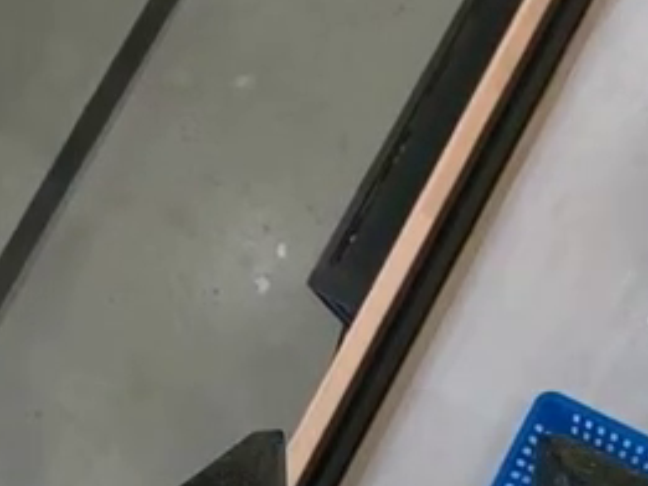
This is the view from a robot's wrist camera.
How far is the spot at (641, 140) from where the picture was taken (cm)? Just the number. 49.2
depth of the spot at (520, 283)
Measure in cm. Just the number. 49.0
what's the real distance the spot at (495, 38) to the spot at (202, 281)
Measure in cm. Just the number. 94.1
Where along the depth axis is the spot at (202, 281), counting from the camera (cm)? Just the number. 154.8
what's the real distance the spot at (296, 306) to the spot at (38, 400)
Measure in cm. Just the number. 57.3
